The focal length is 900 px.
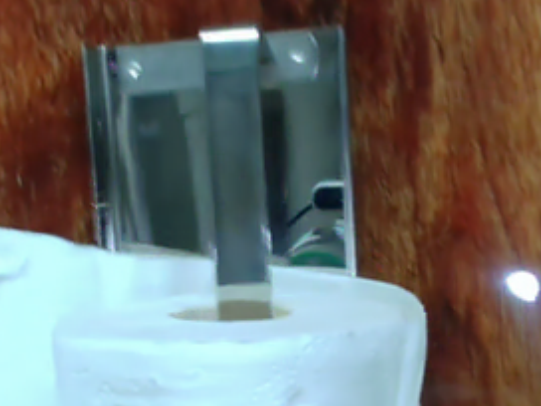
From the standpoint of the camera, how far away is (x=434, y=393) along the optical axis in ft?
1.21

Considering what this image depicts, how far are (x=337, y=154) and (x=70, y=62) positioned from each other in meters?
0.11

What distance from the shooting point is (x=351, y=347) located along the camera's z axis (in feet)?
0.73

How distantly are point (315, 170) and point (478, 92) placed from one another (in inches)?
2.88

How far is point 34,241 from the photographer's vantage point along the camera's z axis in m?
0.36

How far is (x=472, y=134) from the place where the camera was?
370 mm

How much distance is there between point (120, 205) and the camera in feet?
1.19

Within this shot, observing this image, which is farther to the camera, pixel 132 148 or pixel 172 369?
pixel 132 148

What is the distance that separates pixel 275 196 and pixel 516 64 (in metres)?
0.11

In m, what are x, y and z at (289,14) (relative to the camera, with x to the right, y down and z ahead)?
(0.008, -0.076, 0.368)

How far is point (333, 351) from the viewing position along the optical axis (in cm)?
22.0

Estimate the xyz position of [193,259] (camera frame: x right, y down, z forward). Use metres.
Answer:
(-0.031, 0.023, 0.356)

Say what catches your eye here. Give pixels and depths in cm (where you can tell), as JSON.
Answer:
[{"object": "shelf", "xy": [219, 134]}, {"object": "roll", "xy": [237, 379], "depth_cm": 21.5}]

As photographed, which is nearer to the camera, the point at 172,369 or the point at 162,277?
the point at 172,369

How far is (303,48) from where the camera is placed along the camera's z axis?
14.32 inches

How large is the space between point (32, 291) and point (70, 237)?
27mm

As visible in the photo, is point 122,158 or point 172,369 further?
point 122,158

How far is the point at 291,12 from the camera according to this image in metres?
0.37
